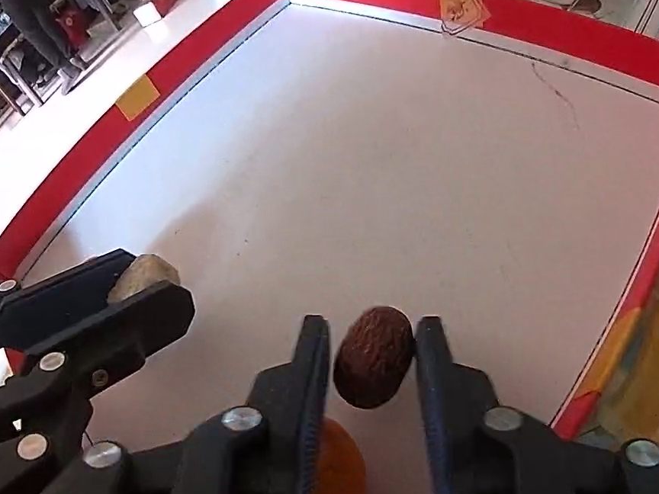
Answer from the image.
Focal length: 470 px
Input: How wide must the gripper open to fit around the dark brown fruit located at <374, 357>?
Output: 0.018 m
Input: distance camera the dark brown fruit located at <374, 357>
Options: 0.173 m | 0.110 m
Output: 0.110 m
